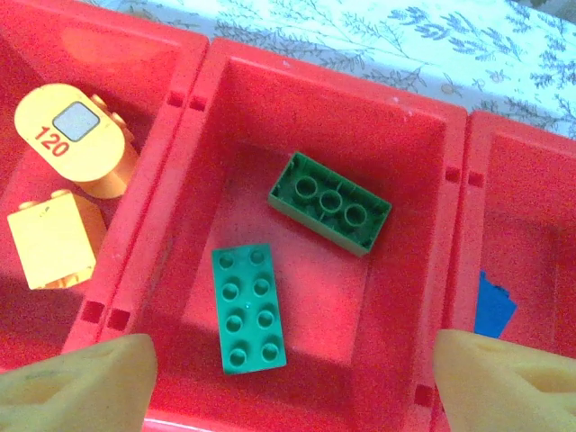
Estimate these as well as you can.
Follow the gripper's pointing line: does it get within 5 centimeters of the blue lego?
no
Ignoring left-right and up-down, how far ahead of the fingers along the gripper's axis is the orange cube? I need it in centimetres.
approx. 8.0 centimeters
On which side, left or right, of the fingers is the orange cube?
left
